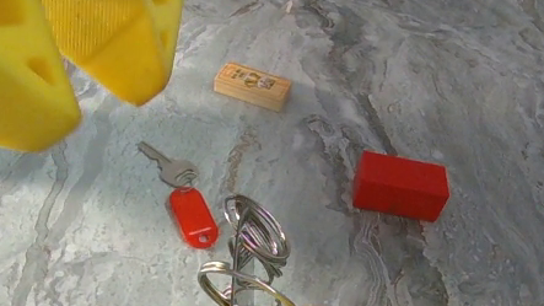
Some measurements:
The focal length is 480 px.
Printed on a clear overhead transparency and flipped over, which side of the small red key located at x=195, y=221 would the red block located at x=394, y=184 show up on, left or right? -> left
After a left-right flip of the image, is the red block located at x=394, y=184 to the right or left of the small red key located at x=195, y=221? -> left
